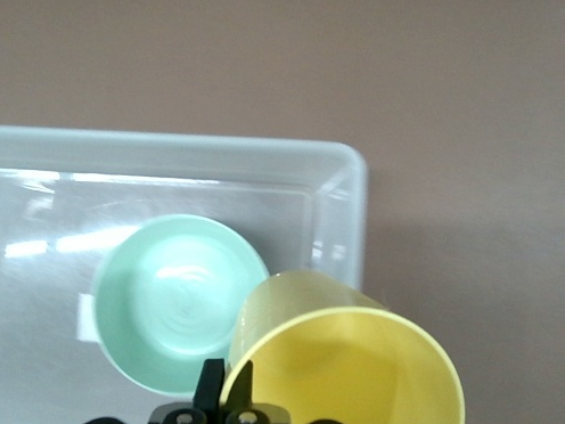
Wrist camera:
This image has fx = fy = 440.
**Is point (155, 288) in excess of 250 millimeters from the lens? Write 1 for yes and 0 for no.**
1

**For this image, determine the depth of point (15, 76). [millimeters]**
around 330 millimeters

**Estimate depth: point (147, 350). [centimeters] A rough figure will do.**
around 31 centimeters

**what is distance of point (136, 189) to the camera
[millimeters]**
around 331 millimeters

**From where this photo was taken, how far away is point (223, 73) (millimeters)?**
around 342 millimeters

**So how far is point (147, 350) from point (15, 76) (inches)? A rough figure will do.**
around 9 inches

